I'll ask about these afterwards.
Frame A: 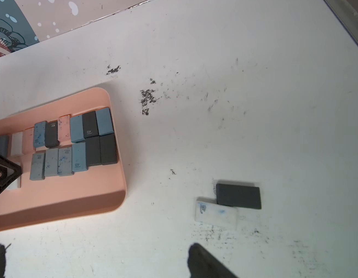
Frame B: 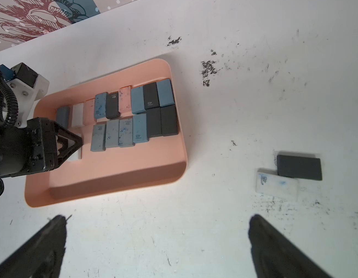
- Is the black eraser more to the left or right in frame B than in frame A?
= right
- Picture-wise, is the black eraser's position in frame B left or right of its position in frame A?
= right
